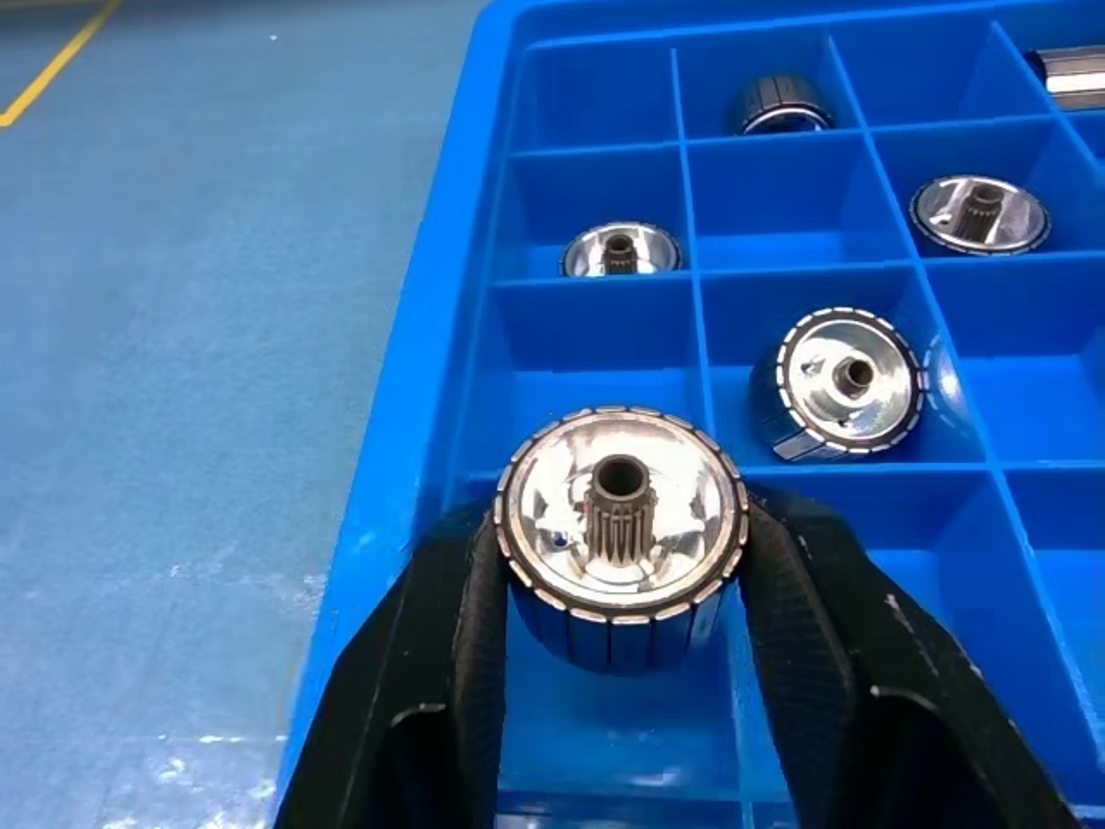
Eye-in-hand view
Looking at the metal roller at 618,513 and the blue tray at 589,113, the camera sits closer to the metal roller.
The true width of the metal roller at 618,513 is 35mm.
Straight-line distance, the metal roller at 618,513 to the blue tray at 589,113: 180mm.
